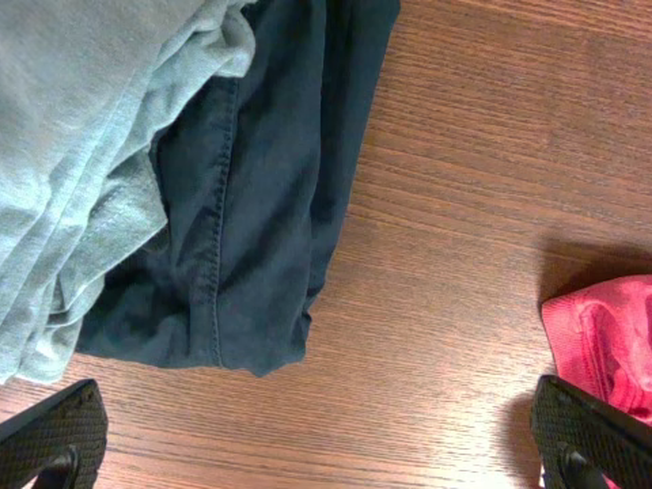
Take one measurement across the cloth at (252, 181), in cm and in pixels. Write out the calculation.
True span ~ 8.2 cm
Endpoints: (157, 153), (345, 208)
Apparent span = sqrt((345 - 157)**2 + (208 - 153)**2) = 196 px
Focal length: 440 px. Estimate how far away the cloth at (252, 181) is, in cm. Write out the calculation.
Distance from the camera = focal length * true span / apparent span = 440 * 8.2 / 196 = 18.4 cm
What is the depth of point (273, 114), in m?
0.17
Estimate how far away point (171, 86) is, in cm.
14.7
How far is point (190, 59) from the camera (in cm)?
13.8
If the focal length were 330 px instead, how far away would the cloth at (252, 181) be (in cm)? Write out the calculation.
Distance from the camera = focal length * true span / apparent span = 330 * 8.2 / 196 = 13.8 cm
